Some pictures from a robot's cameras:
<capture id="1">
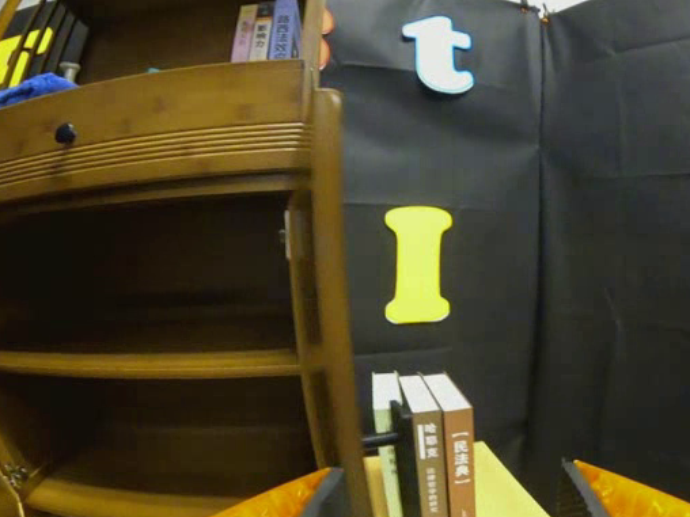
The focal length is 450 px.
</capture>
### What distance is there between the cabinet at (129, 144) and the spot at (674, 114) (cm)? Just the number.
69

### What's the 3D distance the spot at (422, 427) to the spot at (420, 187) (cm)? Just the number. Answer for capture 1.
54

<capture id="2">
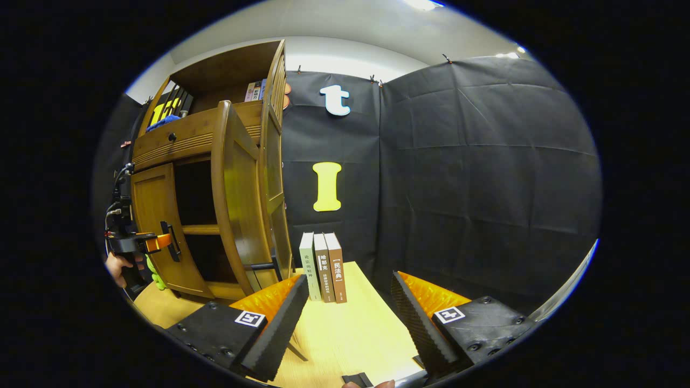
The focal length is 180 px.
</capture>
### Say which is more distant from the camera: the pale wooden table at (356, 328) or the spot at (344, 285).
spot at (344, 285)

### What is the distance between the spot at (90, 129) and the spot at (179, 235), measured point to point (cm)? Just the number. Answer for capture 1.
28

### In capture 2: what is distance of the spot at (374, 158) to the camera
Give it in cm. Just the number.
77

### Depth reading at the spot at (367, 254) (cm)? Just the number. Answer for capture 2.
83

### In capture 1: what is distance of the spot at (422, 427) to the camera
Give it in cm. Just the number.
25

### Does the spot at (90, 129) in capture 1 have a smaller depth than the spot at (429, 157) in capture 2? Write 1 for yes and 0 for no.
1

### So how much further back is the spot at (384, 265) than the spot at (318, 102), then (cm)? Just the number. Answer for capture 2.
17

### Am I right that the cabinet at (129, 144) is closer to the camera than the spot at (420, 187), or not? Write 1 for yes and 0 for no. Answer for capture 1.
1

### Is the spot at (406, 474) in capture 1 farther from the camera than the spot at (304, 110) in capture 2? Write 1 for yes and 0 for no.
0

